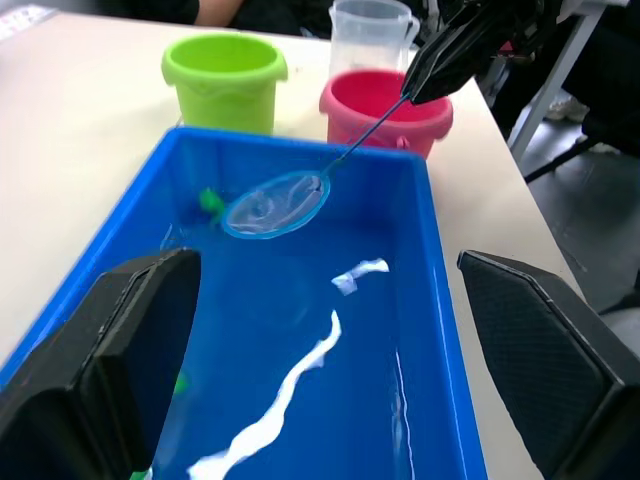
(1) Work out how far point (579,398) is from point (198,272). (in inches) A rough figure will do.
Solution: 3 inches.
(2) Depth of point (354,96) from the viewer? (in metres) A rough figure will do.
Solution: 0.41 metres.
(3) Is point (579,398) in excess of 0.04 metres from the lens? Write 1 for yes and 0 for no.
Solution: 1
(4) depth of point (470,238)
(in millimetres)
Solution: 341 millimetres.
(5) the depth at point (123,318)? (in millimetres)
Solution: 62 millimetres.
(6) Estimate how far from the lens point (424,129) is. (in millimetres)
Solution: 319 millimetres.
